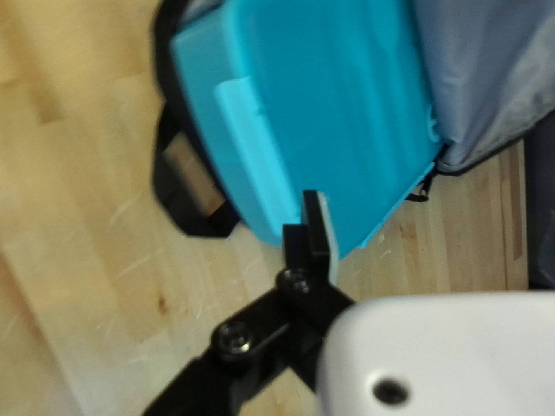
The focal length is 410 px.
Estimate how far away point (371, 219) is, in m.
0.308
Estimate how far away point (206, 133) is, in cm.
26.3
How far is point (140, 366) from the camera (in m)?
0.360
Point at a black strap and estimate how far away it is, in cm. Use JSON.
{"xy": [190, 221], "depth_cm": 35.0}
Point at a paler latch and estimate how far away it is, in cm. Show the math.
Position in the image: (249, 132)
Endpoints: (242, 162), (278, 148)
Size in pixels = √((278 − 242)² + (162 − 148)²) = 39 px
True size ≈ 2.4 cm
Distance from the camera = focal length × true size / size in pixels = 410 × 2.4 / 39 = 25.2 cm
